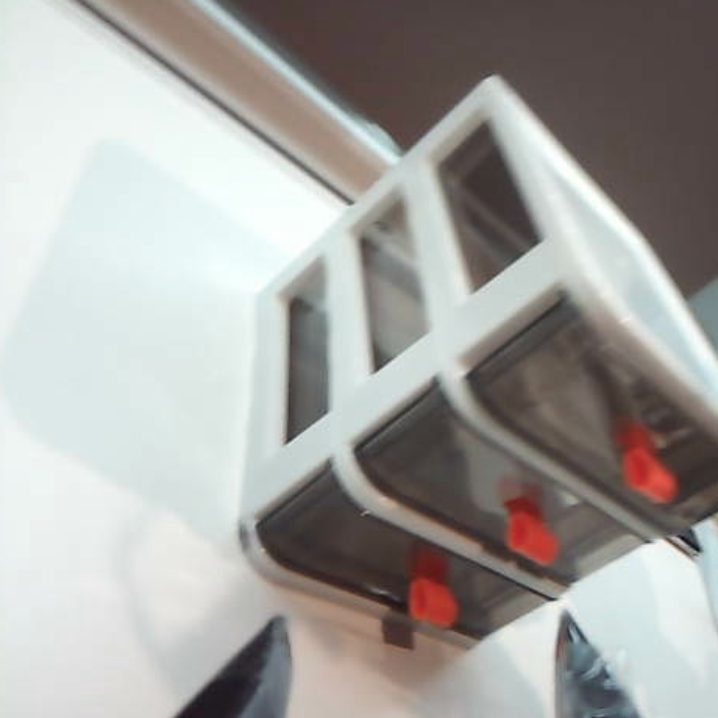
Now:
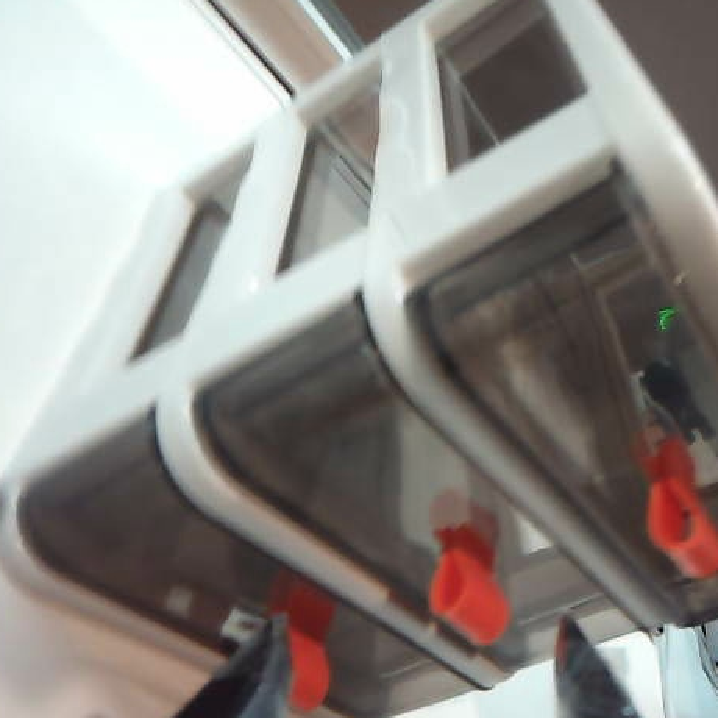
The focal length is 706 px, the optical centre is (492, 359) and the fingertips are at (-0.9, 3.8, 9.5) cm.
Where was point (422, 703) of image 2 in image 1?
[513, 617]
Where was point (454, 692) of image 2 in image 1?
[534, 605]
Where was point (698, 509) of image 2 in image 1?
[656, 463]
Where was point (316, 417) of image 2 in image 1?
[423, 449]
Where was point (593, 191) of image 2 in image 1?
[554, 306]
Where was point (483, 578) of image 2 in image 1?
[538, 526]
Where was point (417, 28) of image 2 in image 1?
[422, 162]
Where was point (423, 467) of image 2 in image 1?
[486, 466]
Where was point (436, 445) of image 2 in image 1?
[493, 454]
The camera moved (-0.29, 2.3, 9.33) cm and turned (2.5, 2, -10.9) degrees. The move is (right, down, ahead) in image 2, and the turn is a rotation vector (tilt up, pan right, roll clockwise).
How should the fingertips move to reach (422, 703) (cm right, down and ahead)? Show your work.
Same point in image 1: (513, 617)
Lens distortion: small
With the camera's turn undone = (513, 617) rotated by (-2.5, -2, 10.9) degrees = (436, 649)
Parallax in y = 649 - 703 = -54 px
Pixels from centre = 649 - 359 = 290 px
Depth = (focal length * move down - pixels from centre * move ahead) / parallax = (706 * 2.3 - 290 * 9.33) / (-54) = (1623.8 - 2705.7) / (-54) = -1081.9 / (-54) = 20.0 cm
Right of the camera = (x - centre x) * depth / focal length = (422 - 492) * 20.0 / 706 = -2.0 cm
Down from the camera = (y - centre y) * depth / focal length = (703 - 359) * 20.0 / 706 = 9.7 cm
Offset = (right, down, depth) - fingertips = (-2.0, 9.7, 20.0) - (-0.9, 3.8, 9.5) = (-1.1, 5.9, 10.5) cm
Between the fingers? no
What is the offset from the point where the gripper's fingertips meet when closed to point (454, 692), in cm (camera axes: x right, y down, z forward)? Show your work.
Same point in image 1: (534, 605)
Lens distortion: small
With the camera's turn undone = (534, 605) rotated by (-2.5, -2, 10.9) degrees = (459, 641)
Parallax in y = 641 - 692 = -51 px
Pixels from centre = 641 - 359 = 282 px
Depth = (focal length * move down - pixels from centre * move ahead) / parallax = (706 * 2.3 - 282 * 9.33) / (-51) = (1623.8 - 2631.06) / (-51) = -1007.26 / (-51) = 19.8 cm
Right of the camera = (x - centre x) * depth / focal length = (454 - 492) * 19.8 / 706 = -1.1 cm
Down from the camera = (y - centre y) * depth / focal length = (692 - 359) * 19.8 / 706 = 9.3 cm
Offset = (right, down, depth) - fingertips = (-1.1, 9.3, 19.8) - (-0.9, 3.8, 9.5) = (-0.2, 5.5, 10.3) cm
Between the fingers? no
